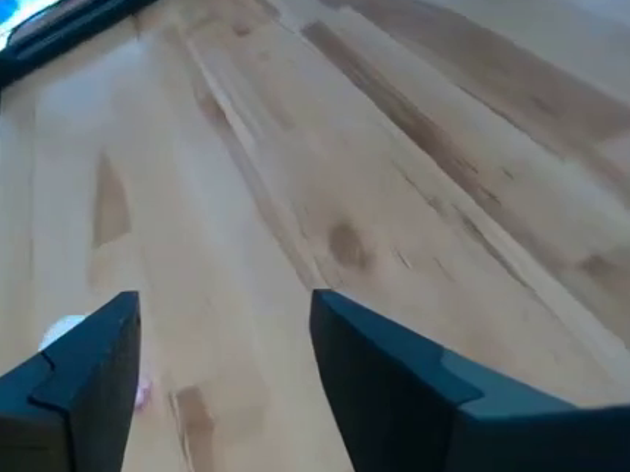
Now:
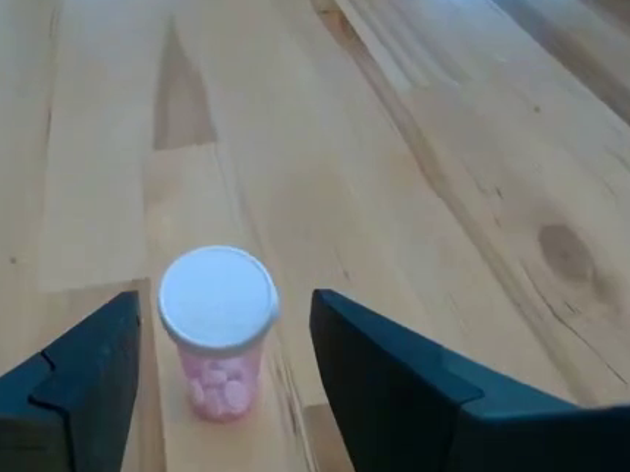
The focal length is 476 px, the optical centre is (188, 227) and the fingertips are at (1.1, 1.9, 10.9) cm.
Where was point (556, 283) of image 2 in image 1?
[336, 267]
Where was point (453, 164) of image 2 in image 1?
[279, 197]
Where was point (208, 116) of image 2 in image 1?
[127, 213]
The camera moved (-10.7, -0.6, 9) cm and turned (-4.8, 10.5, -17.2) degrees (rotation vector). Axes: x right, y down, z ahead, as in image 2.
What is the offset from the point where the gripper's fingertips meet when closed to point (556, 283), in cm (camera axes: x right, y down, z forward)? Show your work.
In image 1: (336, 267)
Lens distortion: small
Without the rotation = (336, 267) rotated by (4.8, -10.5, 17.2) degrees = (233, 254)
Disparity in x = 233 − 556 = -323 px
Pixels from centre = 233 − 188 = 45 px
Depth = (focal length × move right − pixels from centre × move ahead) ÷ disparity = (476 × (-10.7) − 45 × 9) ÷ (-323) = (-5093.2 − 405) ÷ (-323) = -5498.2 ÷ (-323) = 17.0 cm
Right of the camera ≈ 13.3 cm
Down from the camera ≈ 2.0 cm
From the fingertips = (right, down, depth) − fingertips = (13.3, 2.0, 17.0) − (1.1, 1.9, 10.9) = (12.2, 0.1, 6.1) cm
Between the fingers? no
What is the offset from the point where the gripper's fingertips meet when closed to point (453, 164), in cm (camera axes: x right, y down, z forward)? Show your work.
In image 1: (279, 197)
Lens distortion: small
Without the rotation = (279, 197) rotated by (4.8, -10.5, 17.2) degrees = (203, 173)
Disparity in x = 203 − 453 = -250 px
Pixels from centre = 203 − 188 = 15 px
Depth = (focal length × move right − pixels from centre × move ahead) ÷ disparity = (476 × (-10.7) − 15 × 9) ÷ (-250) = (-5093.2 − 135) ÷ (-250) = -5228.2 ÷ (-250) = 20.9 cm
Right of the camera = (x − centre x) × depth ÷ focal length = (453 − 188) × 20.9 ÷ 476 = 11.6 cm
Down from the camera = (y − centre y) × depth ÷ focal length = (164 − 227) × 20.9 ÷ 476 = -2.8 cm
From the fingertips = (right, down, depth) − fingertips = (11.6, -2.8, 20.9) − (1.1, 1.9, 10.9) = (10.5, -4.7, 10.0) cm
Between the fingers? no
